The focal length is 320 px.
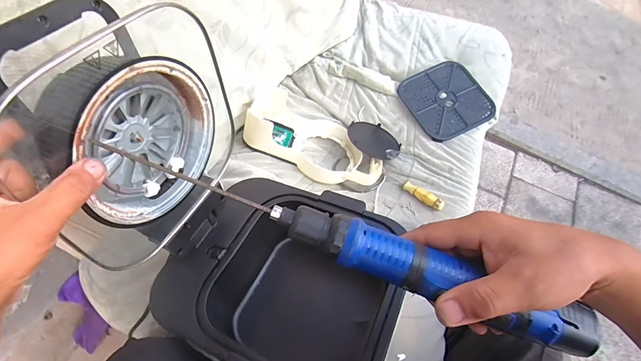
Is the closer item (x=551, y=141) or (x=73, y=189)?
(x=73, y=189)

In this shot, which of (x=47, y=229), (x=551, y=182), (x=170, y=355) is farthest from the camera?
(x=551, y=182)

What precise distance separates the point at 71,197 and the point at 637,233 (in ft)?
5.41

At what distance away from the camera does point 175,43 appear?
54.9cm

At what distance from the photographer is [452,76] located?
2.956 feet

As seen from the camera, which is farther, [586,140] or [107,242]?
[586,140]

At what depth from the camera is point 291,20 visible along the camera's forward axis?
2.670ft

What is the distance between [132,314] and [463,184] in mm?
738

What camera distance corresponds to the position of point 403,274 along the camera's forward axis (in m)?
0.26

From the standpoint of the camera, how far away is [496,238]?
0.26 meters

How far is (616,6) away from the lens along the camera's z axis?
1.70 m

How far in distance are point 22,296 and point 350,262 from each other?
0.98 meters

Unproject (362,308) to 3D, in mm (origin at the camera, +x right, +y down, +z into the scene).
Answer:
(70, 212, 537)

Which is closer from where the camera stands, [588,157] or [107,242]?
[107,242]

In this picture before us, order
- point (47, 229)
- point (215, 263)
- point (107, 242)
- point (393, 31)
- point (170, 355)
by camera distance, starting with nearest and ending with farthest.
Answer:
point (47, 229) → point (170, 355) → point (215, 263) → point (107, 242) → point (393, 31)

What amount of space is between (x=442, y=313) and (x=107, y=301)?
0.56 m

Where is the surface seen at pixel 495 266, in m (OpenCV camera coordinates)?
(0.140, 0.069, 0.259)

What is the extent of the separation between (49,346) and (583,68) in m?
2.28

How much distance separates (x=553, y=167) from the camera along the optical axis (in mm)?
1266

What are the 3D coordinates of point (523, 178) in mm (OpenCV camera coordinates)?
(784, -7, 1251)

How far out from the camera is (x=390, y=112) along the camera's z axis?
35.10 inches

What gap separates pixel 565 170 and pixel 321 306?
121.5 centimetres

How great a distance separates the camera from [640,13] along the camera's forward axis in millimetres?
1650
